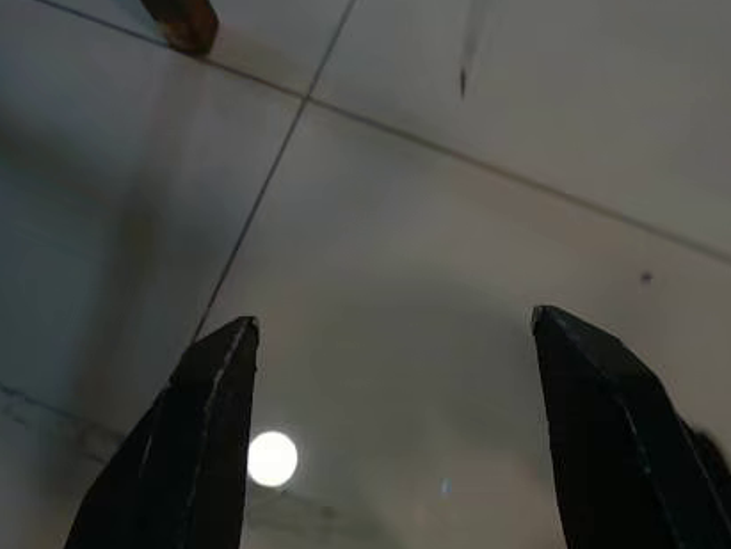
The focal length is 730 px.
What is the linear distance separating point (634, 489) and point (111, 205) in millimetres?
736

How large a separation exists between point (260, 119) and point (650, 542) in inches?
26.96

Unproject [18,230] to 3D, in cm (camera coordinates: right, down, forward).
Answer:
(-36.2, -4.6, 75.6)

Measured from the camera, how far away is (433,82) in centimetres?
71.2

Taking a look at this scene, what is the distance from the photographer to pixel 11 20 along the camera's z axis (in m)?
0.759

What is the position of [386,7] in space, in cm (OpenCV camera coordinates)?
(2.1, -26.6, 72.6)

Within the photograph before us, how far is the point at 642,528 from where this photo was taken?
7.7 centimetres

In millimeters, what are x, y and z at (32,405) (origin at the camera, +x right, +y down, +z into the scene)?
(-332, 131, 730)

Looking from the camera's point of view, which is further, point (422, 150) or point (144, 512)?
point (422, 150)

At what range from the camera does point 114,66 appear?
2.459 feet

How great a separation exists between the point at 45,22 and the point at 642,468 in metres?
0.823

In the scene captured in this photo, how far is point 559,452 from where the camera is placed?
0.336 ft

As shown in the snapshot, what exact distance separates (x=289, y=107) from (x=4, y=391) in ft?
1.326

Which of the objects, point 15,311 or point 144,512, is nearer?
point 144,512

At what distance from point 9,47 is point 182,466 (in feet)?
2.669

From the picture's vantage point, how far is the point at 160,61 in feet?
2.424

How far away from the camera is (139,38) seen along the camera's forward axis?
748mm

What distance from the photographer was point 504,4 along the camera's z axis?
0.728 metres

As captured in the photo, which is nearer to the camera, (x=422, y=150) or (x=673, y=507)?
(x=673, y=507)

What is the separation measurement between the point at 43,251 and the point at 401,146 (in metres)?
0.384

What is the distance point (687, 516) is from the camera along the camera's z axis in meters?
0.072
